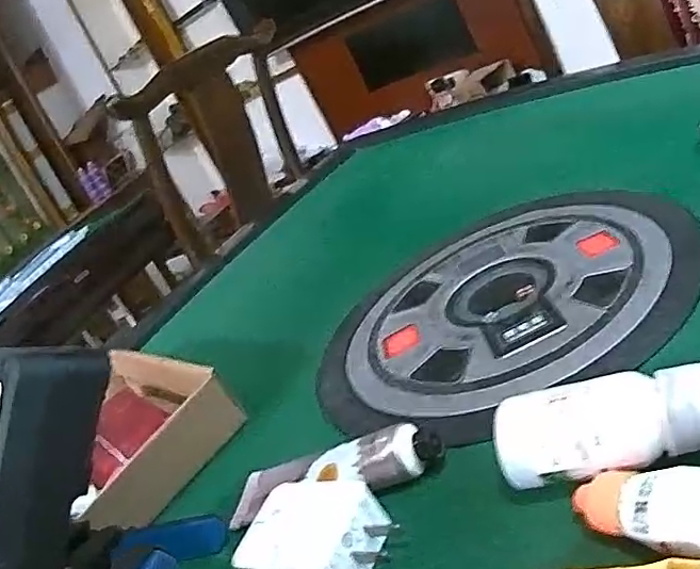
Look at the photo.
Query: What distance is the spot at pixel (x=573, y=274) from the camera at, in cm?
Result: 34 centimetres
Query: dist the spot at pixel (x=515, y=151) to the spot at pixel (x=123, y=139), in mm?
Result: 3368 millimetres
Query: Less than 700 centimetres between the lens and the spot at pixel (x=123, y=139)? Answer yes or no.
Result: Yes
